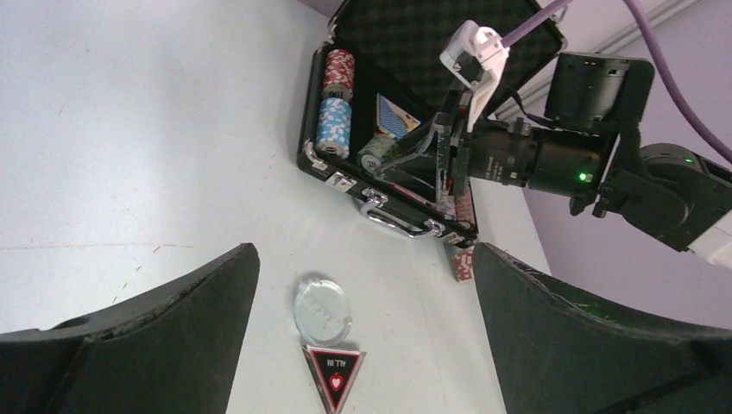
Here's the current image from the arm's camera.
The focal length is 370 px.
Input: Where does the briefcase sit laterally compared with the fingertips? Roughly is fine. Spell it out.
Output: right by four centimetres
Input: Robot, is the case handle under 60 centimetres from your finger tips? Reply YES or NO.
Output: YES
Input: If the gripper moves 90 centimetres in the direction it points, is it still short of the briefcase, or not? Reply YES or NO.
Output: NO
